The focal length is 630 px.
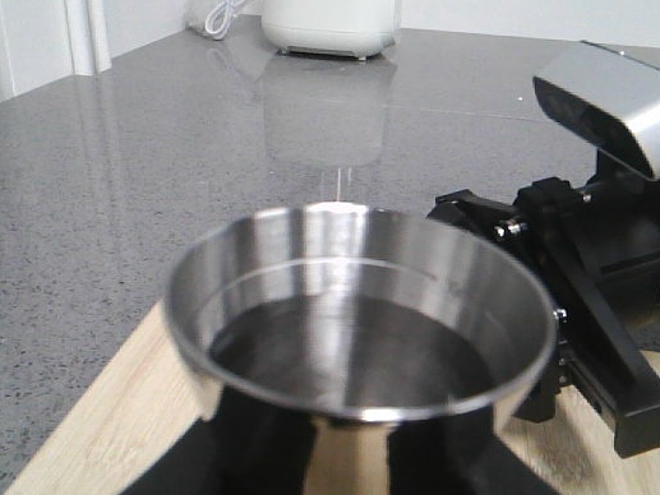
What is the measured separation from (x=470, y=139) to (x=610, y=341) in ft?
1.48

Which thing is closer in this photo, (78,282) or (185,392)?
(185,392)

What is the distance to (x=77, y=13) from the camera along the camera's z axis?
29.35 inches

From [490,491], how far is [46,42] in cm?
77.0

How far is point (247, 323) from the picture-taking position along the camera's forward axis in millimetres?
95

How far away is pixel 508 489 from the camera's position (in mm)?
78

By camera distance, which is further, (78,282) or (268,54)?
(268,54)

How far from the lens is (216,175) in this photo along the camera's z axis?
1.701 feet

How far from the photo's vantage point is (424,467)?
0.223ft

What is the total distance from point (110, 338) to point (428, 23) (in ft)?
3.38

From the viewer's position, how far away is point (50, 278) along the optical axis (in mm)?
366

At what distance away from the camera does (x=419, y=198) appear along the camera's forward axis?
19.59 inches

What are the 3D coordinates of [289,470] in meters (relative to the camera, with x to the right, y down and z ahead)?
(-0.004, 0.024, 0.069)

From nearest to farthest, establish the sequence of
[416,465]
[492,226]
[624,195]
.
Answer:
[416,465], [624,195], [492,226]

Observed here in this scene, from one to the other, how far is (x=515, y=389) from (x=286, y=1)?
0.91m

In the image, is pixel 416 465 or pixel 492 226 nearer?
pixel 416 465

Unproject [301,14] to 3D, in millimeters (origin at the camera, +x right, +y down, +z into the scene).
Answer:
(-40, -332, 896)

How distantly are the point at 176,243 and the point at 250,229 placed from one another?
33.3 centimetres

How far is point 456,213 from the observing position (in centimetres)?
27.9

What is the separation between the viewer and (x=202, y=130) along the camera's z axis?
24.14 inches

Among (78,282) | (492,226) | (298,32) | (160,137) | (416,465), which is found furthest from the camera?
(298,32)

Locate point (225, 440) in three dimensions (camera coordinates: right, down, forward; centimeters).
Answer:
(-1.2, 2.3, 7.5)

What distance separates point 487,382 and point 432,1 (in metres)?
1.19
